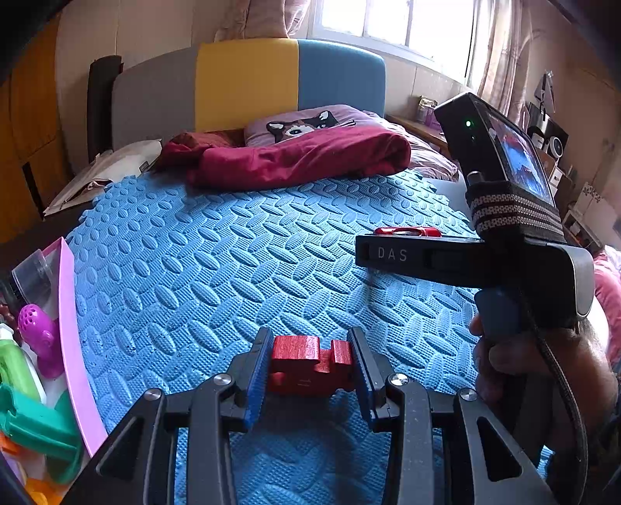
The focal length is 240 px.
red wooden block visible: yes
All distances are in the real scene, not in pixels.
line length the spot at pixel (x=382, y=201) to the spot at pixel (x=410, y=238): 19.3 cm
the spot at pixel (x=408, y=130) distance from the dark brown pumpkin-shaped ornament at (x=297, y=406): not found
